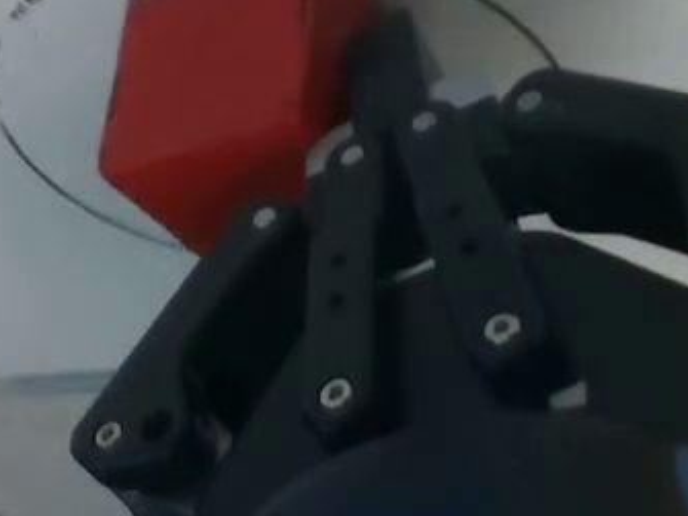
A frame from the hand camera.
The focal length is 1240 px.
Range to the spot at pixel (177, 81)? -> Its depth is about 24.9 centimeters.
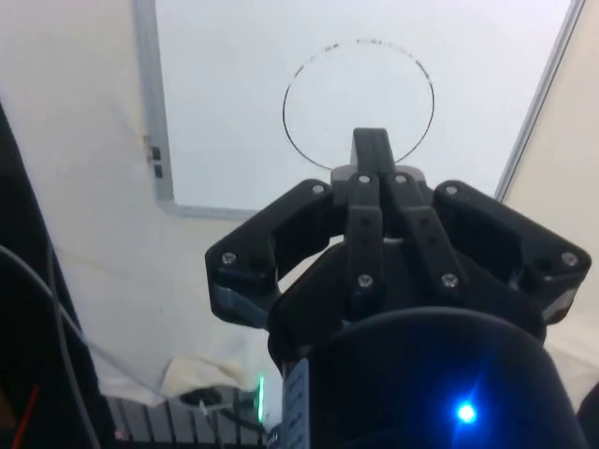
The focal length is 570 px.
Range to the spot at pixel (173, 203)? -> Its depth is about 66.3 centimeters.
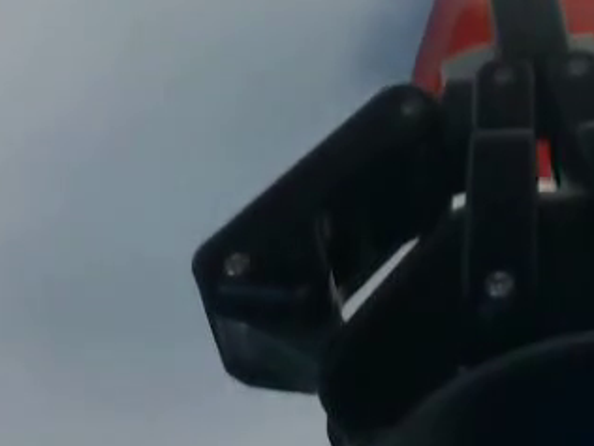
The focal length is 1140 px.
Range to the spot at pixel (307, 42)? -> Its depth is about 37.6 centimeters.
